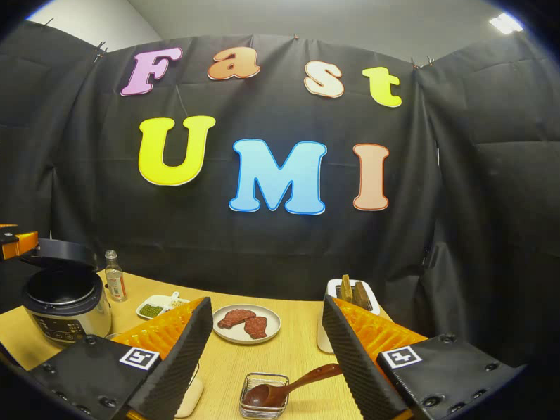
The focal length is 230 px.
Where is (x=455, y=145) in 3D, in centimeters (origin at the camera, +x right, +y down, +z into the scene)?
(77.0, -30.7, 73.2)

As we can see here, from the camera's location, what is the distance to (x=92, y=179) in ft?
2.388

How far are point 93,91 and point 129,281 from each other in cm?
104.1

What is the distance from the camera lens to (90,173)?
2.368ft

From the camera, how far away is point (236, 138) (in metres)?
0.818

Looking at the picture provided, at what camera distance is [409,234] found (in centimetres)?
84.5

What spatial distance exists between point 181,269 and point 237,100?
0.794 metres

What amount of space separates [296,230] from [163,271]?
559 millimetres

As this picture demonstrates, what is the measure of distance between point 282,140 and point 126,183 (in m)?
0.653

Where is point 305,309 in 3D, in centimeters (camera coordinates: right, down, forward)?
(8.8, 37.2, 68.7)

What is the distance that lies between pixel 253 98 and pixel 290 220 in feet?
1.884

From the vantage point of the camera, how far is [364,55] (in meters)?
0.877

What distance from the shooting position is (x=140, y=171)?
75.6 centimetres

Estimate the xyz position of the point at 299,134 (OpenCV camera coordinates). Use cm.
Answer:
(7.8, -33.3, 83.8)

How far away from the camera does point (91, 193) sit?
2.405 feet

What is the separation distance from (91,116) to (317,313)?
1.329 meters

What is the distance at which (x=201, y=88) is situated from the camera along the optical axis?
2.607ft

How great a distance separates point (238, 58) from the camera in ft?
2.671
